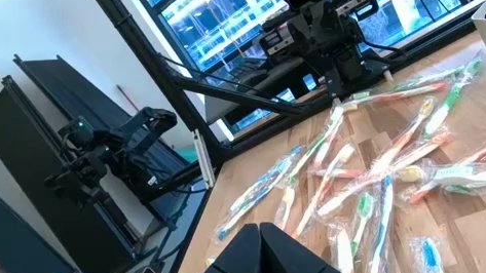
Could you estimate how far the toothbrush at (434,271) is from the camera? 0.276 m
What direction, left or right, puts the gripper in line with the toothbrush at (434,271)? right
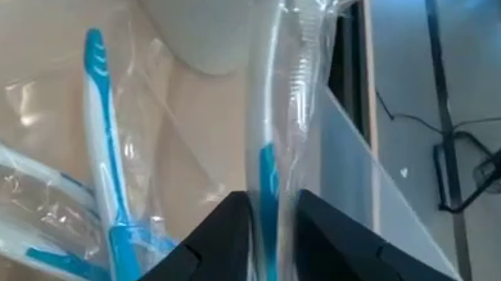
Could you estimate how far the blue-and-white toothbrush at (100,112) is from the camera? 0.151 m
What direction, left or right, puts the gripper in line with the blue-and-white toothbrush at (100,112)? left
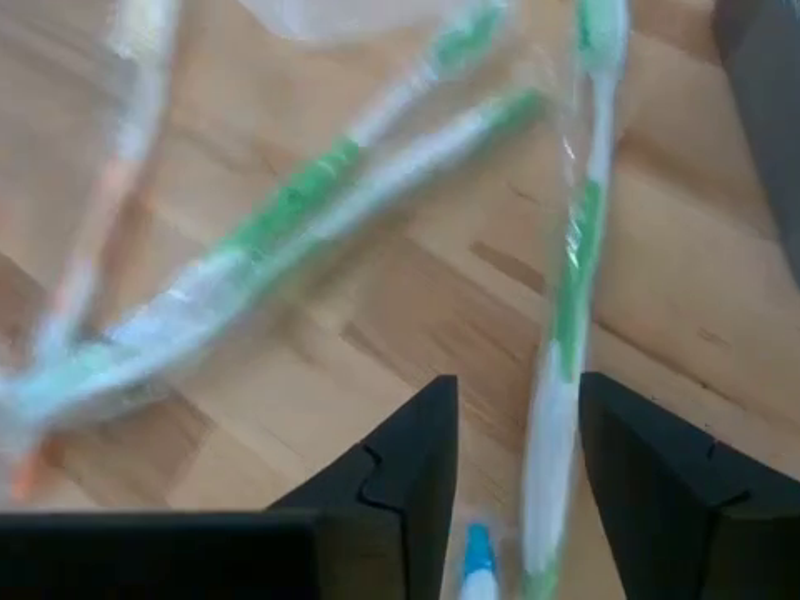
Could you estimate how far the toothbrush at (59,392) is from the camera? 0.159 m
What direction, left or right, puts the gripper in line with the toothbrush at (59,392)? left
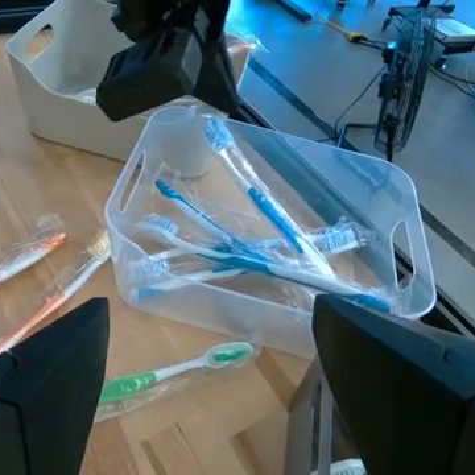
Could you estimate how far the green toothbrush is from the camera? 0.288 m
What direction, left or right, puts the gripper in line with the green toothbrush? right
